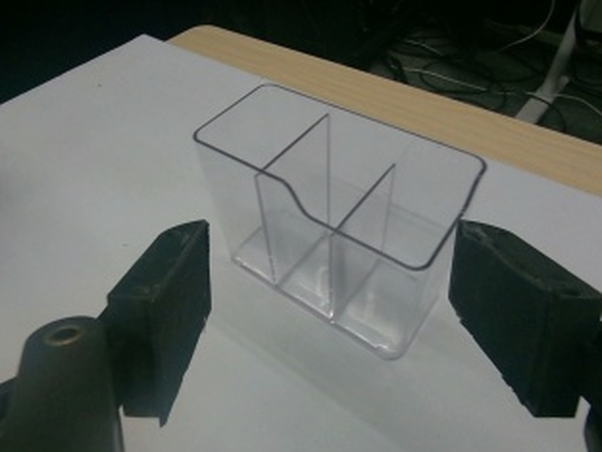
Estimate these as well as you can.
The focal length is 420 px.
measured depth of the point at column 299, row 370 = 229 millimeters
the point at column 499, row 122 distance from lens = 401 millimeters
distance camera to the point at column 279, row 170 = 209 millimeters
